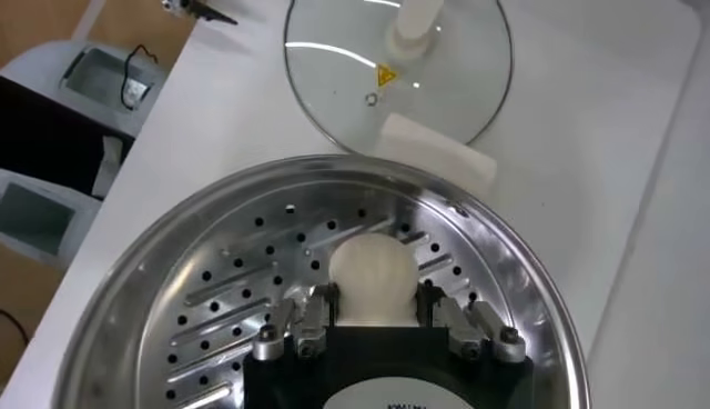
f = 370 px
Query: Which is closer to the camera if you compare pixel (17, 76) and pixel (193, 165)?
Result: Pixel (193, 165)
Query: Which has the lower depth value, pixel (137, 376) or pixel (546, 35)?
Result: Pixel (137, 376)
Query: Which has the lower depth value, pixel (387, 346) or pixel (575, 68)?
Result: Pixel (387, 346)
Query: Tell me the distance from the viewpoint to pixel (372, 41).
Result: About 17.9 inches
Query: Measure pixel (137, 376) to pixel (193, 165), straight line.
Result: About 9.4 inches
